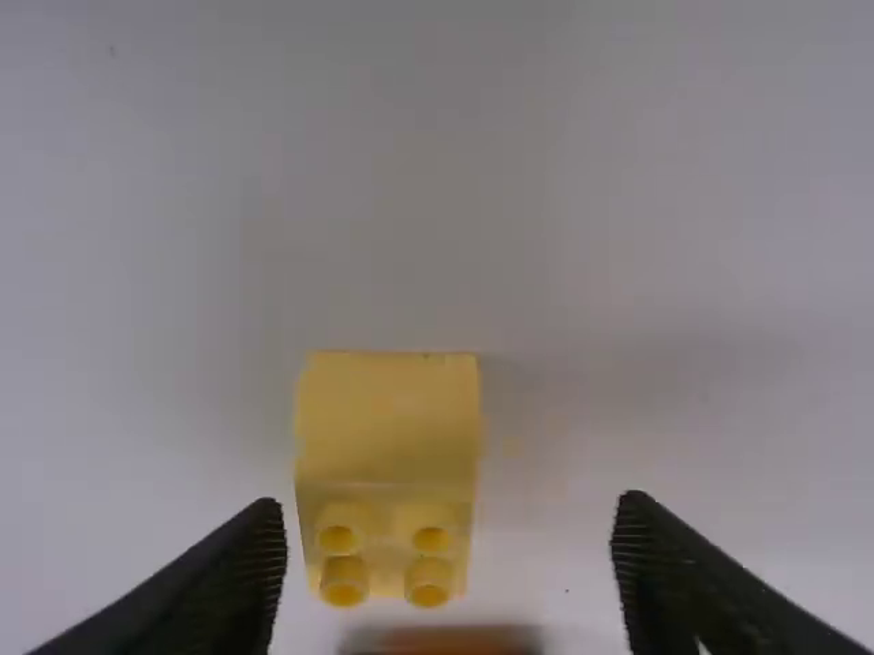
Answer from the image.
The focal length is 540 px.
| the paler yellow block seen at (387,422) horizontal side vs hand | left |
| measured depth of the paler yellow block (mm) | 91 |
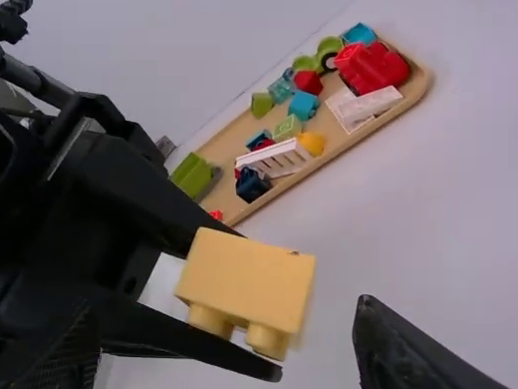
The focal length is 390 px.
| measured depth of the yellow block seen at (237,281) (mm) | 96 |
